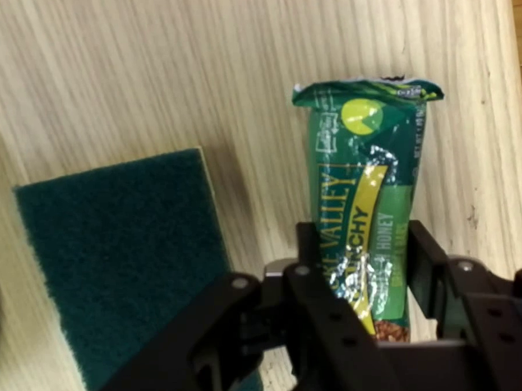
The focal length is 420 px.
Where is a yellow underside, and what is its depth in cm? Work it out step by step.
Pixel: (123, 265)
Opposite edges: (49, 292), (224, 246)
Size in the image = sqrt((224 - 49)^2 + (292 - 246)^2) = 181 px
Physical size: about 7.0 cm
Distance = focal length * physical size / size in the image = 420 * 7.0 / 181 = 16.2 cm
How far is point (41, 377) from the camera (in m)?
0.193
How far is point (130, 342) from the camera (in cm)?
17.1
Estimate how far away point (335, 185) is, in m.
0.149
